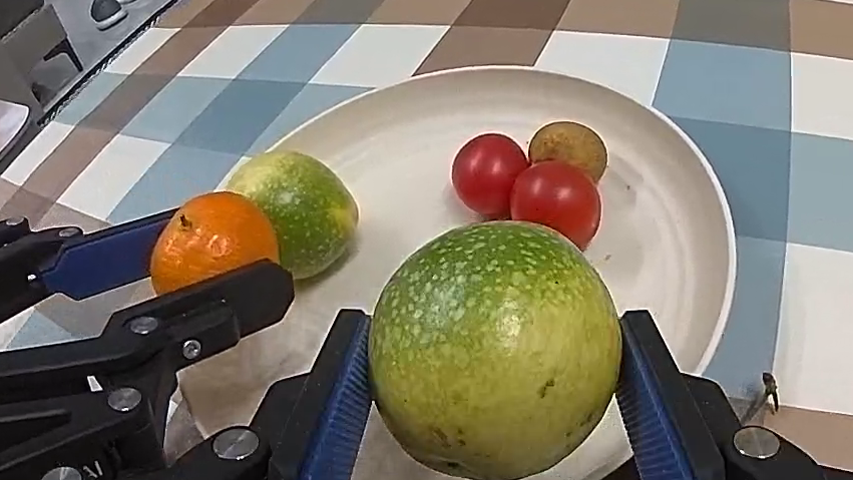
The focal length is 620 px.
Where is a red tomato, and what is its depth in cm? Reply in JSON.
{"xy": [489, 163], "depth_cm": 24.6}
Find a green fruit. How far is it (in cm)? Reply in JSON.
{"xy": [494, 335], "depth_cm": 9.6}
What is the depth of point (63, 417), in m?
0.087
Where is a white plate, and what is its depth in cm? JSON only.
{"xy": [662, 250], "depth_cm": 23.5}
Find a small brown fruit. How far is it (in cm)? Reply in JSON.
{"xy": [561, 140], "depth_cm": 24.9}
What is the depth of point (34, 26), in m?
1.603
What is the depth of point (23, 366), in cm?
9.1
